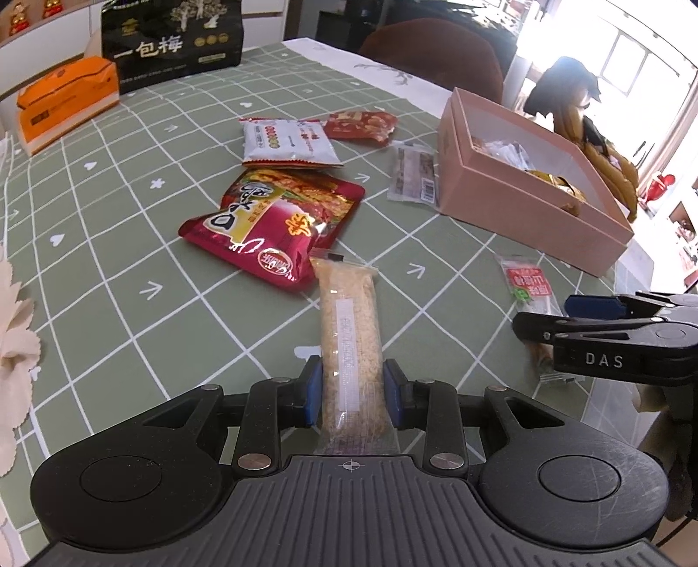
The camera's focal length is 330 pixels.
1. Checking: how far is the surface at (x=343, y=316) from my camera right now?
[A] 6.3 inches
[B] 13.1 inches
[A] 6.3 inches
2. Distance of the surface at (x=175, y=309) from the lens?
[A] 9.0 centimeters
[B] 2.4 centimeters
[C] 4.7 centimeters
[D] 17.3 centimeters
[D] 17.3 centimeters
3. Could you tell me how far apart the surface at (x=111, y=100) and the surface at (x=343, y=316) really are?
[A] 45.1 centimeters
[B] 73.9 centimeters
[A] 45.1 centimeters
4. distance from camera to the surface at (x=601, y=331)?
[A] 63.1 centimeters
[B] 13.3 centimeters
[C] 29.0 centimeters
[B] 13.3 centimeters
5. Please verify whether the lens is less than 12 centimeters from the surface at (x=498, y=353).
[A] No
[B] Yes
[A] No
